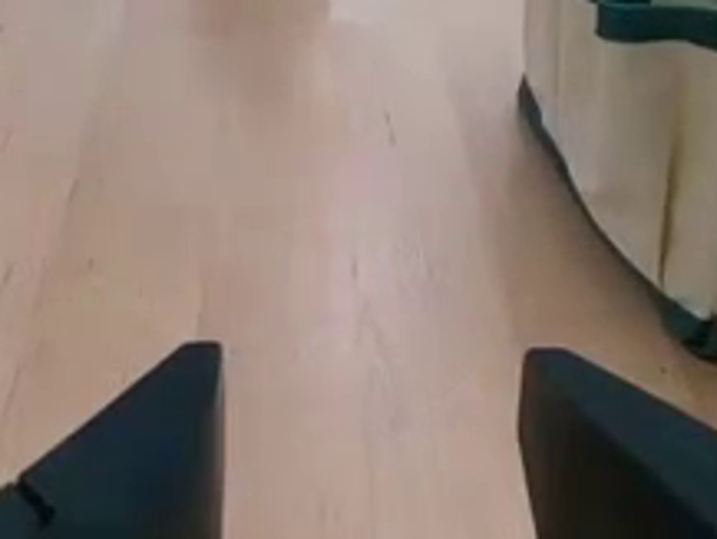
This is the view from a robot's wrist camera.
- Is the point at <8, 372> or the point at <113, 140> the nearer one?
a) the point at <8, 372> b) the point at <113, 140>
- a) the point at <8, 372>
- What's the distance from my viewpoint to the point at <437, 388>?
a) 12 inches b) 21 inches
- a) 12 inches
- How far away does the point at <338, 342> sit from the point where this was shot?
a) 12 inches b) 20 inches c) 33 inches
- a) 12 inches
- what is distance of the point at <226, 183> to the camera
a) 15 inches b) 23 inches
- a) 15 inches
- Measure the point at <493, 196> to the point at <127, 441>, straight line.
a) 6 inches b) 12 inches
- b) 12 inches
